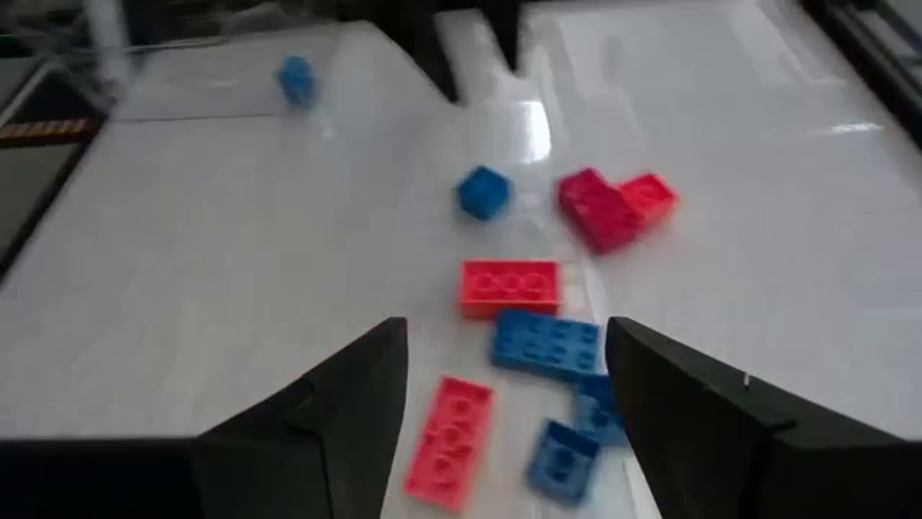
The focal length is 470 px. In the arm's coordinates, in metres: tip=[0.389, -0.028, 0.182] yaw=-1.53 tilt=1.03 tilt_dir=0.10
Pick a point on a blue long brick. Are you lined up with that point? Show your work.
Blue long brick: at (548, 343)
Going straight down, the gripper lands at: (515, 506)
Offset right in the image ≈ 0.025 m
Offset up in the image ≈ 0.082 m
Image right, in the arm's axes = (cos(yaw), sin(yaw)) = (cos(-1.53), sin(-1.53)) = (0.041, -0.999)
Image up, in the arm's axes = (-sin(yaw), cos(yaw)) = (0.999, 0.041)
Move = offset right * image right + offset up * image up = 0.025 * (0.041, -0.999) + 0.082 * (0.999, 0.041) = (0.083, -0.022) m
Target = tip + move = (0.389, -0.028) + (0.083, -0.022) = (0.472, -0.050) m
Distance to move = sqrt(0.083^2 + (-0.022)^2) = 0.086 m
Lined up (within 0.02 m)? 0.086 >= 0.02, so no
